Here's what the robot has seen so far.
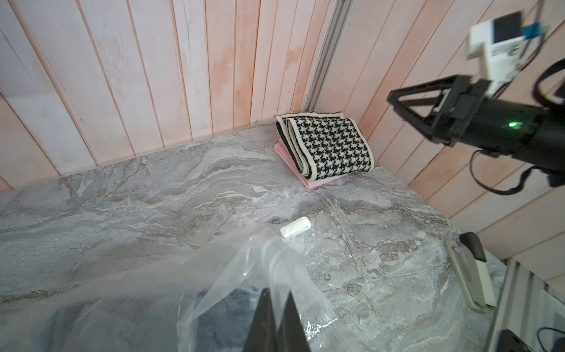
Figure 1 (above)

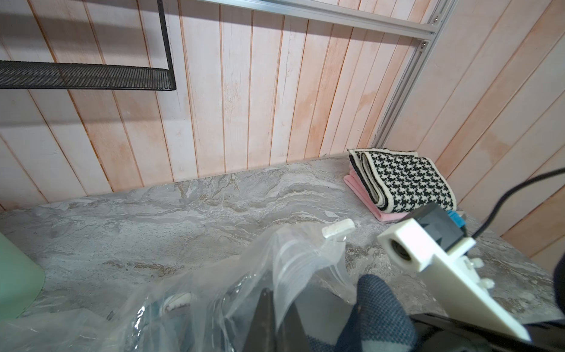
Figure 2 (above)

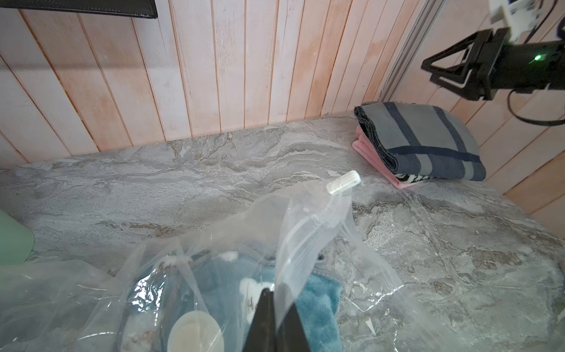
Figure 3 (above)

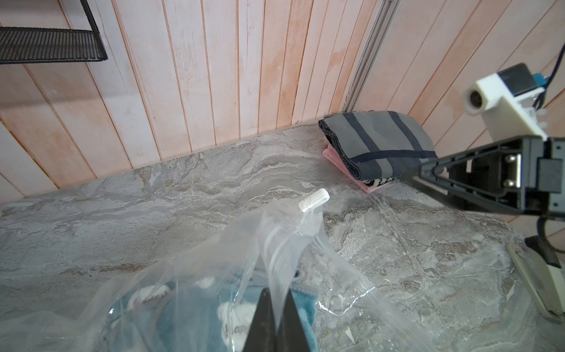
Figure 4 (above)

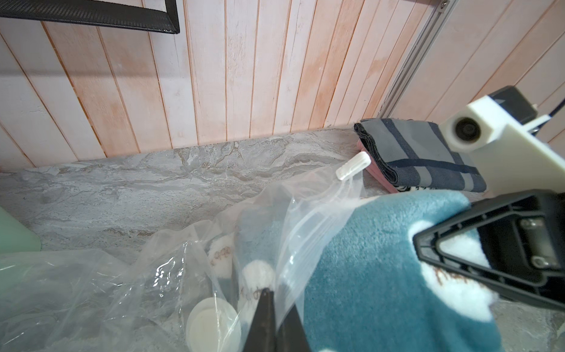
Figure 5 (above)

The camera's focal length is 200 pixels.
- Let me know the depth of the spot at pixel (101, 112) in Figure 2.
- 389 millimeters, roughly.
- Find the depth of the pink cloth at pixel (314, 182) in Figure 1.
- Close to 515 millimeters.
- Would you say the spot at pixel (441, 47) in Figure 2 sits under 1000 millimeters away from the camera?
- Yep.
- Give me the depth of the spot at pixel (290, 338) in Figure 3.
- Approximately 64 millimeters.
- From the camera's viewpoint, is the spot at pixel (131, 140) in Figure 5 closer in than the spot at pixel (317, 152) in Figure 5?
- Yep.
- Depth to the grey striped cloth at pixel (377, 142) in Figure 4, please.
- Around 504 millimeters.
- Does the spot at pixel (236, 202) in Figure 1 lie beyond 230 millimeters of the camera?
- Yep.
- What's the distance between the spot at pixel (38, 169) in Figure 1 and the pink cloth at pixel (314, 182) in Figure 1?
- Roughly 573 millimeters.
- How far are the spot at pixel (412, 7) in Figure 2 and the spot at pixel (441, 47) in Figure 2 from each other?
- The distance is about 149 millimeters.
